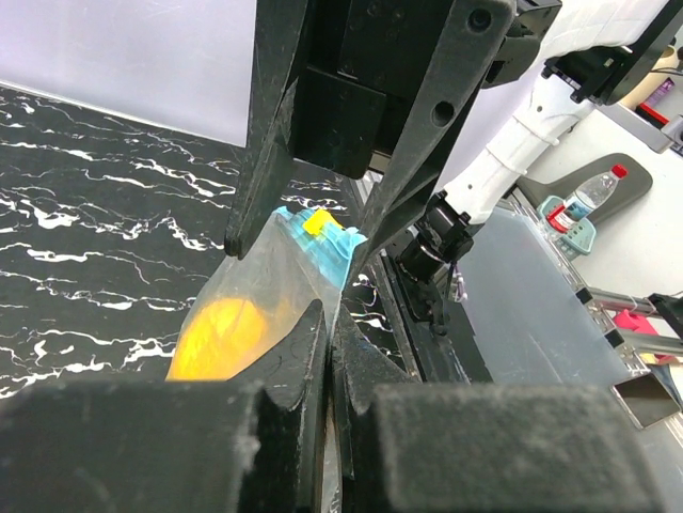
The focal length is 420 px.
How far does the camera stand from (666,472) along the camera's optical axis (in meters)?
0.629

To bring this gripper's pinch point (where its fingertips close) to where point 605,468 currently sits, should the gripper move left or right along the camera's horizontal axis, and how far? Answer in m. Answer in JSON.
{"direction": "right", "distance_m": 0.021}

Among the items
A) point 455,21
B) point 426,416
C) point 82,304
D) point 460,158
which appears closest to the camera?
point 426,416

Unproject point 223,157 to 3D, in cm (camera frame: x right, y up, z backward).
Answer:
(-17.6, 16.2, -66.8)

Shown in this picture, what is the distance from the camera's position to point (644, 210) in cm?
208.9

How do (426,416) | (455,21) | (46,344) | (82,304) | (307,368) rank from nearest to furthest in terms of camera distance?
(426,416) < (307,368) < (455,21) < (46,344) < (82,304)

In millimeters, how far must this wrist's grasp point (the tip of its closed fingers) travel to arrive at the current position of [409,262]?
516

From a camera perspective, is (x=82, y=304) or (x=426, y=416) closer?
(x=426, y=416)

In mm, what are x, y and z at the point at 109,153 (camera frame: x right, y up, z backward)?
(-303, 143, -560)

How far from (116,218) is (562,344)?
739 millimetres

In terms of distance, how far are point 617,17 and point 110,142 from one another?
1.986 ft

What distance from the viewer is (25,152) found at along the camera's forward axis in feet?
1.633

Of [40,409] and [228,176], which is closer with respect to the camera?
[40,409]

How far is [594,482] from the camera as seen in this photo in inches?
1.14

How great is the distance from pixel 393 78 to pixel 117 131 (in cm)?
56.1

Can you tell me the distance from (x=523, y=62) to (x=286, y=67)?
0.191m

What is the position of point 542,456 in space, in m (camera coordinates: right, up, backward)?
(0.015, -0.014, -0.030)

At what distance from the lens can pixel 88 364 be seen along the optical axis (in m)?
0.369

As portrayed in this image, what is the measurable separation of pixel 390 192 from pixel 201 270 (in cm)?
38.4

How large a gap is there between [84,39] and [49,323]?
0.439 metres

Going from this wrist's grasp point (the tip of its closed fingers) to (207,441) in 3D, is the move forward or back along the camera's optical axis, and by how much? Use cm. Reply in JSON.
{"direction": "back", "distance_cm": 11.8}

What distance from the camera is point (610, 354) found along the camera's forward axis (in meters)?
0.796

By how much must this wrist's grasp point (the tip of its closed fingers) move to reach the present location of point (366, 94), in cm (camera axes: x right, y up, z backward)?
(1.5, 8.4, -1.6)

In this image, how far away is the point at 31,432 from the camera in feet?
0.102

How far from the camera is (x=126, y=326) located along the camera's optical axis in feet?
1.343

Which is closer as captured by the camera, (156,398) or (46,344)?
(156,398)

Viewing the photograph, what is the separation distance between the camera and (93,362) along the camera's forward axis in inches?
14.68
